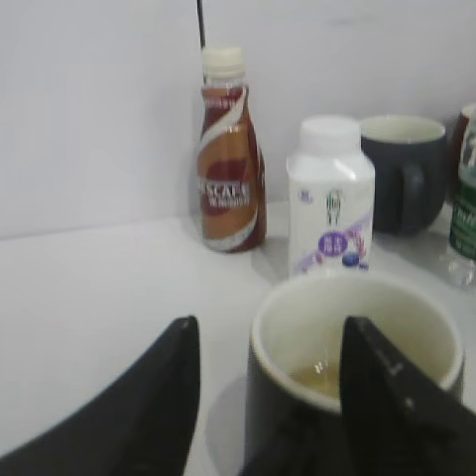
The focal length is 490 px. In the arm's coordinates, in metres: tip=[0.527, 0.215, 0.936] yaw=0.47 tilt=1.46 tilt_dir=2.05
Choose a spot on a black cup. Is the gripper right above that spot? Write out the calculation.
Black cup: pixel (317, 288)
Going straight down, the gripper lands: below the picture
Offset right in the picture ≈ 0.023 m
Offset up in the picture ≈ 0.087 m
Picture right, in the arm's axes = (cos(yaw), sin(yaw)) = (cos(0.47), sin(0.47)) = (0.892, 0.453)
Picture up, in the arm's axes = (-sin(yaw), cos(yaw)) = (-0.453, 0.892)
Move = offset right · picture right + offset up · picture up = 0.023 · (0.892, 0.453) + 0.087 · (-0.453, 0.892) = (-0.019, 0.088) m
Target = tip + move = (0.527, 0.215) + (-0.019, 0.088) = (0.508, 0.303) m
Distance to move = √((-0.019)² + 0.088²) = 0.090 m
Lined up (within 0.02 m)? 0.090 ≥ 0.02, so no
